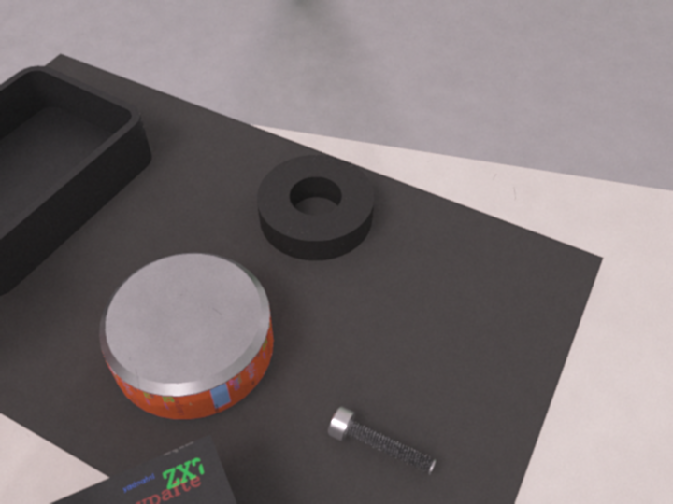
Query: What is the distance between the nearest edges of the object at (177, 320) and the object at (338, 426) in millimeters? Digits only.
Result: 44
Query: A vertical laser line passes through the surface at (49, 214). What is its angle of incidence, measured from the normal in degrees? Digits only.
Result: 90
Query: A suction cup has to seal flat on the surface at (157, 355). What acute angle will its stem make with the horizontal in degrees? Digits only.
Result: 90
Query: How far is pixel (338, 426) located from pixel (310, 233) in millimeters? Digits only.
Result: 117
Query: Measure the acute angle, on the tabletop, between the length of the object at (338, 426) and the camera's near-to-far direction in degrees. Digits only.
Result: 64
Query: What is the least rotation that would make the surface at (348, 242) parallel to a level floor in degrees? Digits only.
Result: 90
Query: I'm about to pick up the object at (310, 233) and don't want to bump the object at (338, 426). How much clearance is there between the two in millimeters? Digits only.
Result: 99
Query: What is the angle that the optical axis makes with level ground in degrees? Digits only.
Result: 52
